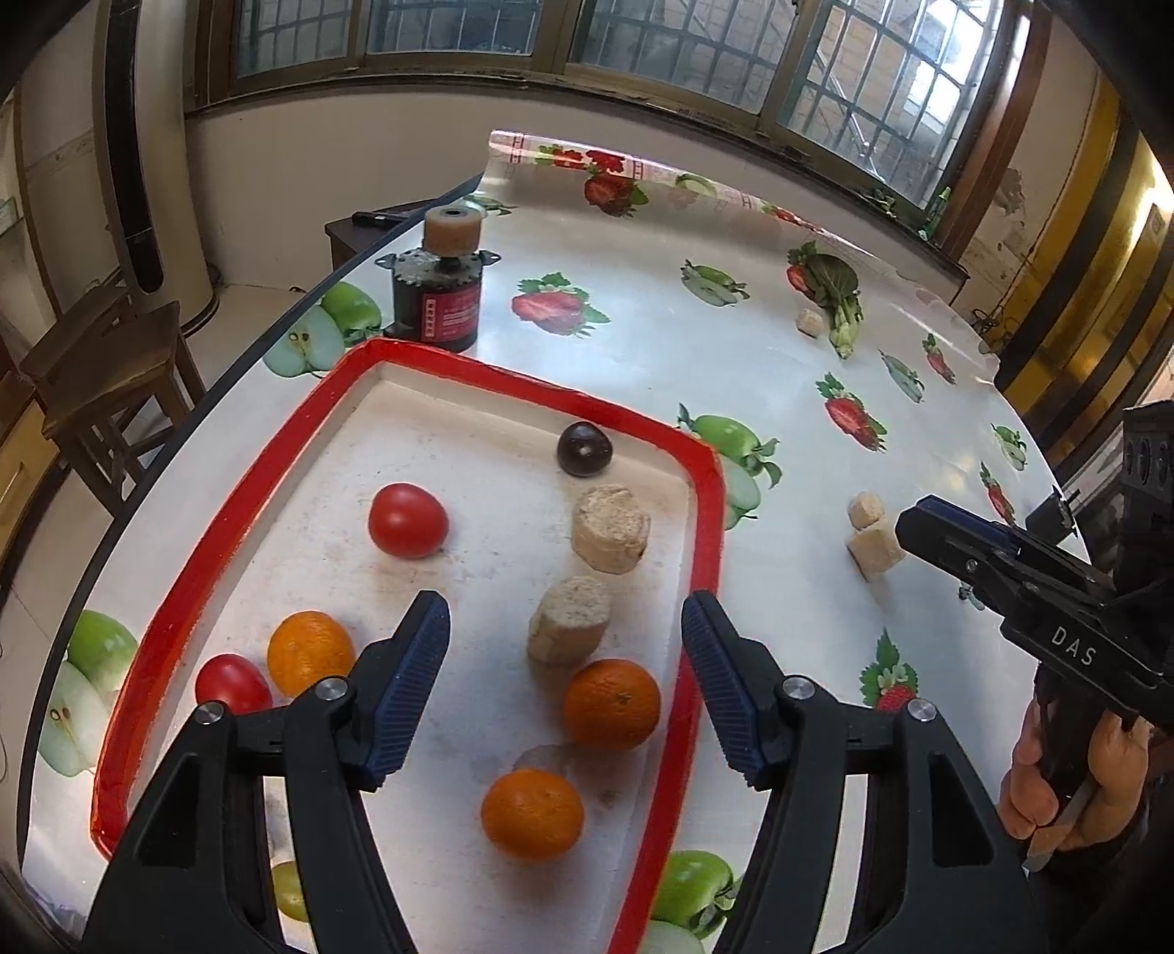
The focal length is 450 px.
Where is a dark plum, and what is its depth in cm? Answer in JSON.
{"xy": [584, 450], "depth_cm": 22.2}
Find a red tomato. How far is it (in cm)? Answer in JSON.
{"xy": [408, 521], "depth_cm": 17.3}
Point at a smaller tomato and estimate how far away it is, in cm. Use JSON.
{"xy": [232, 683], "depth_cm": 11.7}
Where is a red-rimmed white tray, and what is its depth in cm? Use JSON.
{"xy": [221, 528], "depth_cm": 15.0}
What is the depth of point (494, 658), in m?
0.17
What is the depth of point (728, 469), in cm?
26.3
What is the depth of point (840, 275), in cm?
45.2
